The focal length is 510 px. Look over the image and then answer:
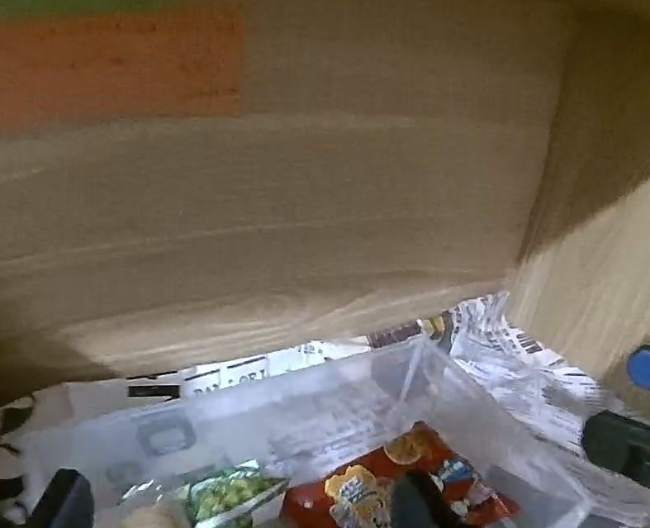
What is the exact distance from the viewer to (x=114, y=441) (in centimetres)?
23.8

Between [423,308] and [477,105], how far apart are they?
0.637 feet

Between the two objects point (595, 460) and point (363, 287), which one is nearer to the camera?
point (595, 460)

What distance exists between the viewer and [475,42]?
0.37m

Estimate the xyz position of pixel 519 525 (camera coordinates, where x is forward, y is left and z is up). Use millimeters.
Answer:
(255, -121, -146)

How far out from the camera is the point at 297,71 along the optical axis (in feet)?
1.02

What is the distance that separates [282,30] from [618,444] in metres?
0.28

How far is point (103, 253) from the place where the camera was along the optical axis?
0.30 m

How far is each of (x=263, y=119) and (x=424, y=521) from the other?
0.883ft

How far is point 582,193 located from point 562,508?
0.997ft

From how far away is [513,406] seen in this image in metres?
0.40

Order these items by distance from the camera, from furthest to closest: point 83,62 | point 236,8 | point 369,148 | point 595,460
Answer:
point 369,148
point 236,8
point 83,62
point 595,460

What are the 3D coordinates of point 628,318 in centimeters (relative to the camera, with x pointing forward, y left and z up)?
(40.3, -28.0, -3.7)

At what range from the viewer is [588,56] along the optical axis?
40.0cm

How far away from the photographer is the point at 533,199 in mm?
487

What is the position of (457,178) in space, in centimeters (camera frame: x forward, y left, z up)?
(42.5, -11.5, 7.5)

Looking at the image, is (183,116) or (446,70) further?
(446,70)

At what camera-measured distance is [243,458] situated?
12.36 inches

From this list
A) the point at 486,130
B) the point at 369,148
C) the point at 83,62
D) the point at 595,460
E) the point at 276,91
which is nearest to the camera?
the point at 595,460

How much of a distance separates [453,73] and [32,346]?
36.7 centimetres

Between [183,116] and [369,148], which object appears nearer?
[183,116]

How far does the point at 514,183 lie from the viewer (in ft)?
1.52

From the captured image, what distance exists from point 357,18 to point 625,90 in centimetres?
25.1
